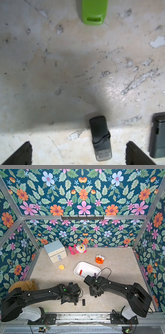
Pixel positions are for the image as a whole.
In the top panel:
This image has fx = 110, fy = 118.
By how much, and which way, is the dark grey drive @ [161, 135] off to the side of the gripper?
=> 8.6 centimetres to the right.
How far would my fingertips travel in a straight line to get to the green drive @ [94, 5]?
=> 10.4 centimetres.
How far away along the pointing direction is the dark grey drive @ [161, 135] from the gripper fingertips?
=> 2.1 centimetres.
